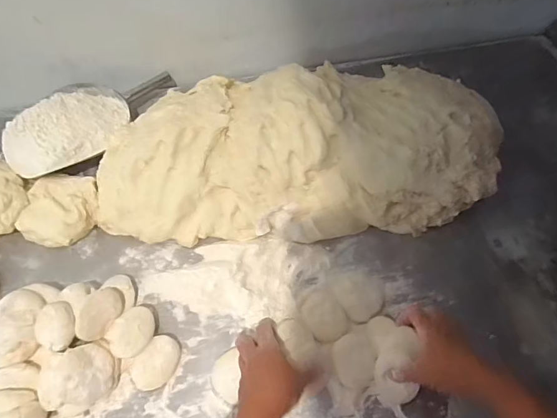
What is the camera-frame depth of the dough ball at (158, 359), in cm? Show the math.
Opposite edges: (178, 341), (135, 386)
Actual span parallel to the image plane ≈ 8.2 cm
Apparent span = √((178 - 135)² + (386 - 341)²) = 62 px
Focal length ≈ 370 px
Distance = focal length × actual span / apparent span = 370 × 8.2 / 62 = 48.9 cm
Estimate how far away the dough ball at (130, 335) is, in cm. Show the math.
Opposite edges: (110, 351), (153, 310)
Actual span parallel to the image plane ≈ 8.1 cm
Apparent span = √((153 - 110)² + (351 - 310)²) = 59 px
Distance = focal length × actual span / apparent span = 370 × 8.1 / 59 = 50.8 cm
